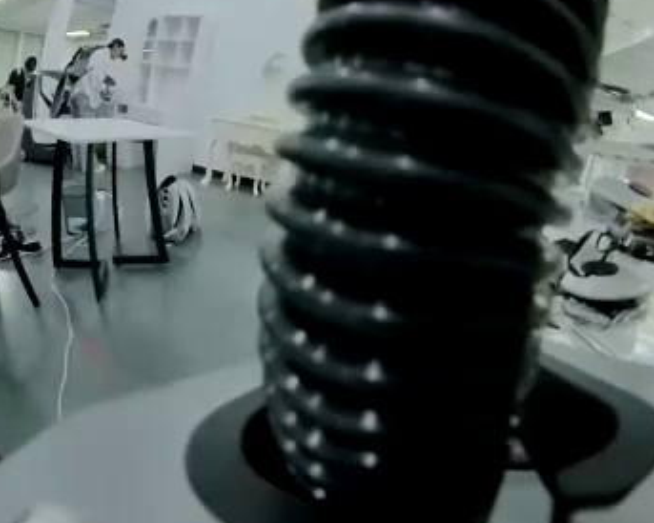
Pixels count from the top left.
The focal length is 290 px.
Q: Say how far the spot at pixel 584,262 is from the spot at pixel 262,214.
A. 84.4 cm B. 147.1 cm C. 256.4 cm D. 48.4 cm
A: C
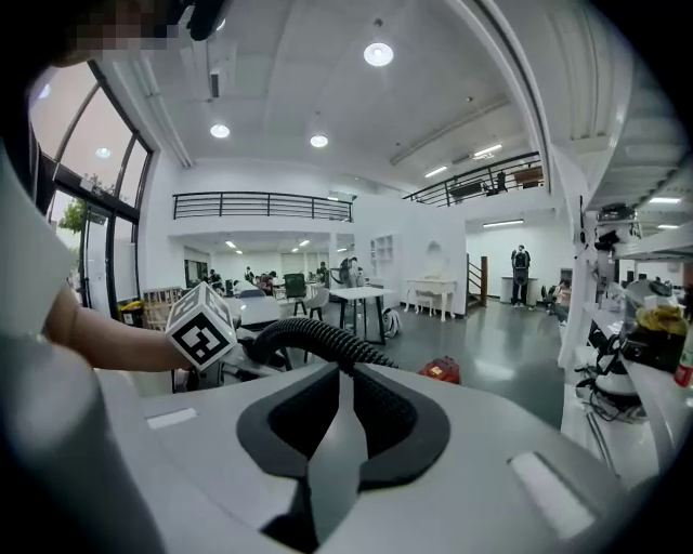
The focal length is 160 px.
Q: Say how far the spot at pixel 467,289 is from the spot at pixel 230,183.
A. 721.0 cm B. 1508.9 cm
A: A
